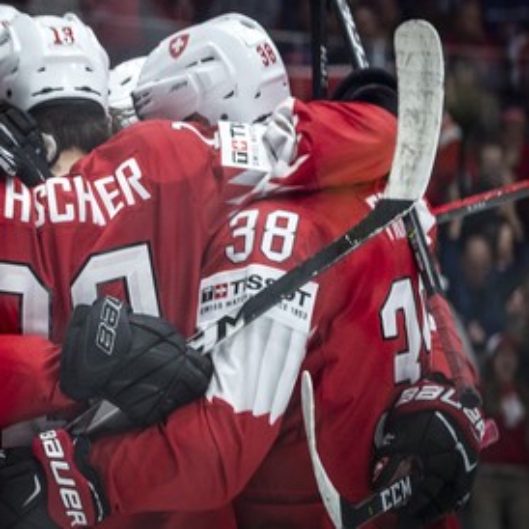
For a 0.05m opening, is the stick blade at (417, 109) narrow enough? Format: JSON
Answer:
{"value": false}
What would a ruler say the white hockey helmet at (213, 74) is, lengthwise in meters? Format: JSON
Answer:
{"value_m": 0.3}
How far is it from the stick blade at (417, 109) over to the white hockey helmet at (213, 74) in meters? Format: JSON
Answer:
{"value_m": 0.5}
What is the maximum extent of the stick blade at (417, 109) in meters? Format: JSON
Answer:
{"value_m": 0.3}
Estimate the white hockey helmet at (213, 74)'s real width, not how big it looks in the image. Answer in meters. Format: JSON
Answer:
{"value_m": 0.2}
